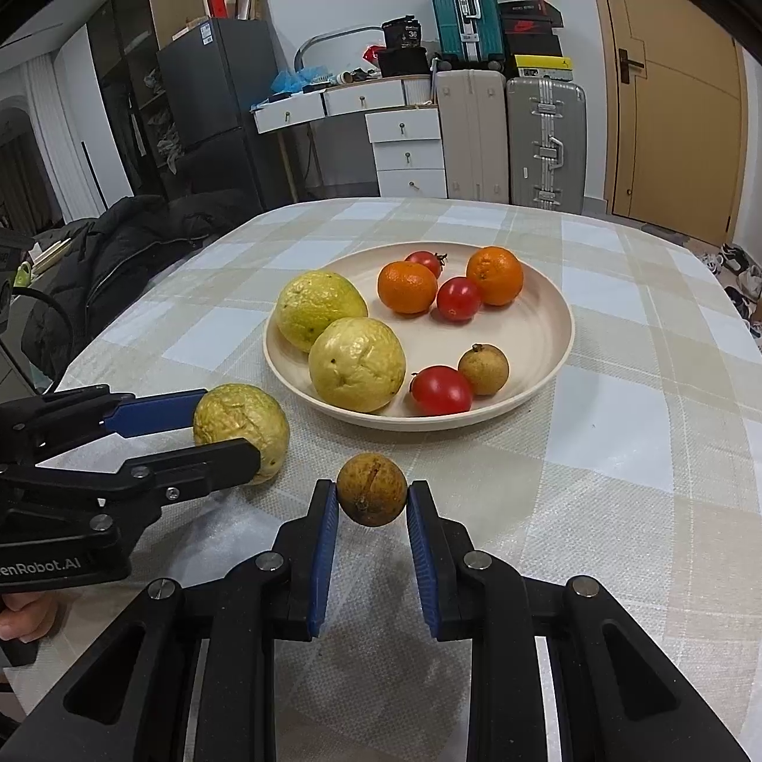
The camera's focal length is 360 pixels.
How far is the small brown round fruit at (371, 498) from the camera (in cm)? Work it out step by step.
Real size ≈ 2.5 cm
Endpoints: (371, 452), (371, 527)
Size in pixels = 527 - 452 = 75 px
Depth = focal length × real size / size in pixels = 360 × 2.5 / 75 = 12.0 cm
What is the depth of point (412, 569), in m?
0.14
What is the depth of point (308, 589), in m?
0.07
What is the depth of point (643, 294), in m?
0.24
